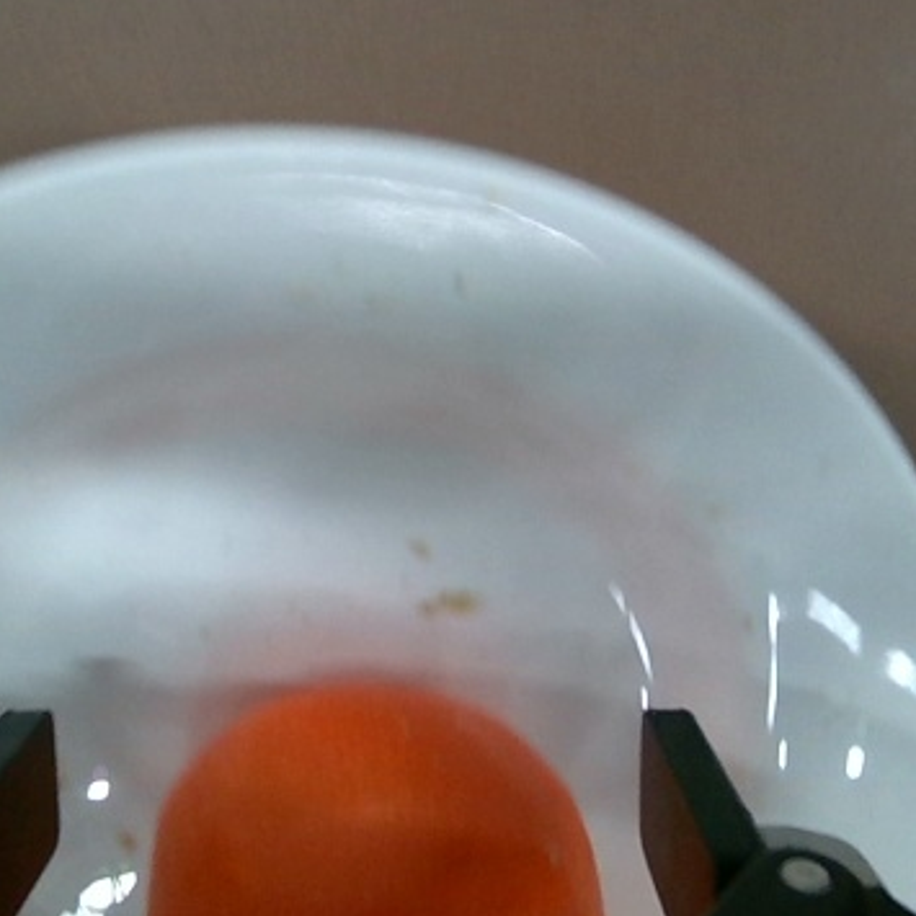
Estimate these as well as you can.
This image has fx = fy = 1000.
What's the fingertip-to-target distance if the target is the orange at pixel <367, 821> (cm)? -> Distance from the claw tips to the orange at pixel <367, 821> is estimated at 2.1 centimeters.
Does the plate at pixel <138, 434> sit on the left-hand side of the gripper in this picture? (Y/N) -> Y
